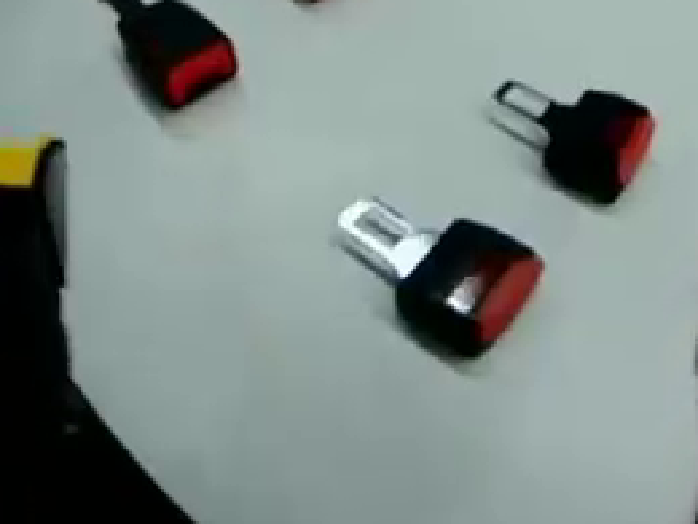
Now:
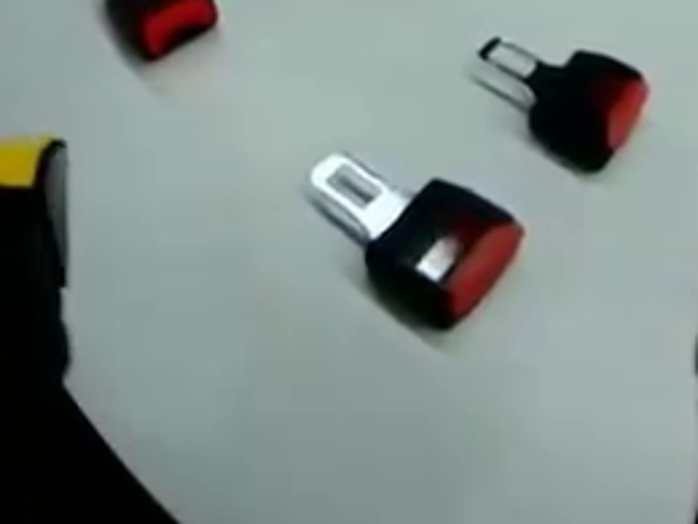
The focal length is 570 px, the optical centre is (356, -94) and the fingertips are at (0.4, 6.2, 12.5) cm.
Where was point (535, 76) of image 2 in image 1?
[548, 116]
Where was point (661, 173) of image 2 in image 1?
[669, 205]
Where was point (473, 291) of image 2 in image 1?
[499, 322]
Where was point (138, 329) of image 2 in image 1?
[170, 371]
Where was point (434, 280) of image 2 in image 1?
[463, 313]
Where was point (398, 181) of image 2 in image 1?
[423, 222]
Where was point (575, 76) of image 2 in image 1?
[587, 115]
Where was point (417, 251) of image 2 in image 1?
[446, 287]
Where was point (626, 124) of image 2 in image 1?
[635, 159]
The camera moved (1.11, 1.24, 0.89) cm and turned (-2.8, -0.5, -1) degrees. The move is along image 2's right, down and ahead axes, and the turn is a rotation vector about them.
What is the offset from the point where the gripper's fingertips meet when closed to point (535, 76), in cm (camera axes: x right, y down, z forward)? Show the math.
In image 1: (548, 116)
Lens distortion: too large to triangulate
Depth by eye ≈ 26.4 cm
Right of the camera ≈ 8.8 cm
Down from the camera ≈ 8.4 cm
From the fingertips = (right, down, depth) - fingertips = (8.8, 8.4, 26.4) - (0.4, 6.2, 12.5) = (8.4, 2.2, 13.9) cm
Between the fingers? no
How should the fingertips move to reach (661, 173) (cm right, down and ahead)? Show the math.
In image 1: (669, 205)
Lens distortion: too large to triangulate
Depth by eye ≈ 22.4 cm
Right of the camera ≈ 14.6 cm
Down from the camera ≈ 12.8 cm
From the fingertips = (right, down, depth) - fingertips = (14.6, 12.8, 22.4) - (0.4, 6.2, 12.5) = (14.2, 6.6, 9.9) cm
Between the fingers? no
